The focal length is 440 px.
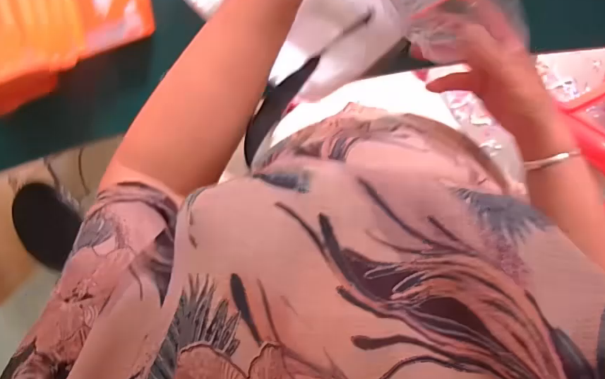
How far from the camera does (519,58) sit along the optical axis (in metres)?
0.333

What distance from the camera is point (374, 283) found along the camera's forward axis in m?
0.206

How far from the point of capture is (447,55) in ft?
1.159

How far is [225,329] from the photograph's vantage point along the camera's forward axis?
16.3 centimetres

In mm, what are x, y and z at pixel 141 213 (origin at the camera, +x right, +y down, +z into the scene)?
(-107, 16, 275)

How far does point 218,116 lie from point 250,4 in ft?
0.272

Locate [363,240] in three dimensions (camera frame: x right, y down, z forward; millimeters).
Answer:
(30, 26, 217)

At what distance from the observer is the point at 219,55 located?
0.963ft

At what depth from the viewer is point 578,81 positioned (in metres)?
1.254

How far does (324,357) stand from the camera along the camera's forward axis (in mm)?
172

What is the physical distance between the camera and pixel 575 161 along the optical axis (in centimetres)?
33.5

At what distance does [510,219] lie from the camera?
0.221 m

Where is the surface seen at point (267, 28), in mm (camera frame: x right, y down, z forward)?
(-27, -113, 293)
